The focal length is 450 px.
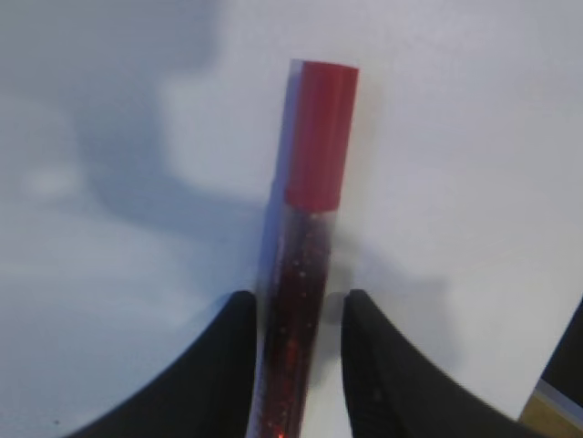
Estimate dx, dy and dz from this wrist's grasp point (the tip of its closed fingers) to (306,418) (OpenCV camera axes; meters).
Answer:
(0.002, 0.034, 0.018)

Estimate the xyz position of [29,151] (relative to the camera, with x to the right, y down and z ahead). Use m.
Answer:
(-0.060, -0.012, 0.104)

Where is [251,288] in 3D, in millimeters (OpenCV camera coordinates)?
(-11, 23, 121)

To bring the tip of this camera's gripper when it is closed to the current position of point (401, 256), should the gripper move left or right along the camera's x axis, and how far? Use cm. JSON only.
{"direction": "right", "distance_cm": 2.7}

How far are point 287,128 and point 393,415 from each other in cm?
6.4

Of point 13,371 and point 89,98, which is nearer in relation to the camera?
point 89,98

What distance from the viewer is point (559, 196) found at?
118mm

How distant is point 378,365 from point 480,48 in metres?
0.073

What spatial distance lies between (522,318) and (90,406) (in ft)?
0.419

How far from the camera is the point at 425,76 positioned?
0.342ft

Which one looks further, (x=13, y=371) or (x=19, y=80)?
(x=13, y=371)

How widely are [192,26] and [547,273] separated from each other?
113 mm

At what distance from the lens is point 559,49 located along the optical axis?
104mm

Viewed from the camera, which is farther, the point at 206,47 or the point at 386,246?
the point at 386,246

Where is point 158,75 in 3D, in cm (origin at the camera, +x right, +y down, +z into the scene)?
(-2.9, -2.8, 10.0)

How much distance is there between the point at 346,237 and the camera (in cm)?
11.8

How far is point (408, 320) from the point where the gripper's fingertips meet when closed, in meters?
0.032

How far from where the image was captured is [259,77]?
101 mm

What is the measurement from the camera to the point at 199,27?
97 mm

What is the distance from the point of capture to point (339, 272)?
0.121 metres

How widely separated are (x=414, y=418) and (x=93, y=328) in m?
0.091

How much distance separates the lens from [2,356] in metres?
0.122

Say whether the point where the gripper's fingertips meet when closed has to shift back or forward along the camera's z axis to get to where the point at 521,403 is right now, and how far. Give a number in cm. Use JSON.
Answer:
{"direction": "forward", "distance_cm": 2.4}

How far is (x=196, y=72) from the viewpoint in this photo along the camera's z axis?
100 millimetres

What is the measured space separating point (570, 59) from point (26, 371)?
0.528 feet
